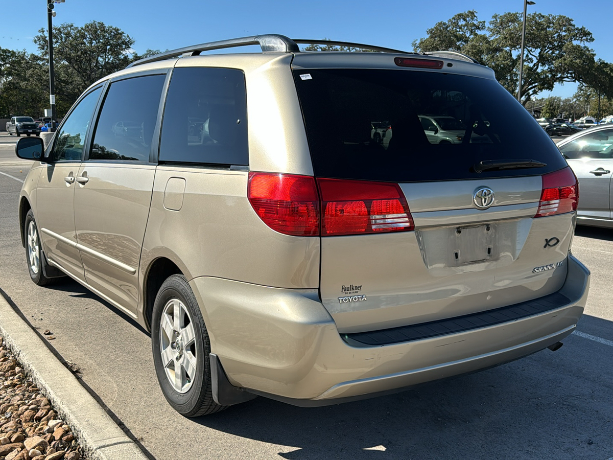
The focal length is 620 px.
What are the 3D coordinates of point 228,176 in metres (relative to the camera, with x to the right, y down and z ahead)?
(-0.36, -0.25, 2.89)

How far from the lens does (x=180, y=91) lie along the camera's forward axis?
11.5 feet

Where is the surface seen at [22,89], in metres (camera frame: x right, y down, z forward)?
(-34.92, -17.32, 76.90)

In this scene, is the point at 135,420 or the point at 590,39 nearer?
the point at 135,420

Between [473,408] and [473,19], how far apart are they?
66091mm

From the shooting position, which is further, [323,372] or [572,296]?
[572,296]

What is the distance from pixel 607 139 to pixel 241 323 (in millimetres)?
7468

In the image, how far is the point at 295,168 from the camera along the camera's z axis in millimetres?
2611

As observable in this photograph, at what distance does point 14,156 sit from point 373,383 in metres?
27.1

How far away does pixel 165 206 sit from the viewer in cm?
326

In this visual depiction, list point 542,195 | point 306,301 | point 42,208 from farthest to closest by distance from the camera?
1. point 42,208
2. point 542,195
3. point 306,301

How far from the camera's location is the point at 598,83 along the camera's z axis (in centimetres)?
5491

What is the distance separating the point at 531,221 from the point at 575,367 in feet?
4.88

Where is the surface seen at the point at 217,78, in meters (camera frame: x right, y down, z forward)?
(-0.46, -0.78, 3.22)

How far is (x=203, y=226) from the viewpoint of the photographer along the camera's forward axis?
294 cm

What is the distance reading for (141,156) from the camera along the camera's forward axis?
3676 millimetres

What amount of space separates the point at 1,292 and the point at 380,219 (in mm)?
4340

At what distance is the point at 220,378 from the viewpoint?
2.94 meters

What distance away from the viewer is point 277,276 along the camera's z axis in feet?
8.53

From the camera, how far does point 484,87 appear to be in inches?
133

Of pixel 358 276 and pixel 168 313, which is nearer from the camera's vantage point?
pixel 358 276

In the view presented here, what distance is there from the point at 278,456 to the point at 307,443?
18 centimetres

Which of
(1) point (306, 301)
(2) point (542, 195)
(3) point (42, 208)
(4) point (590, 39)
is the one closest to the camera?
(1) point (306, 301)
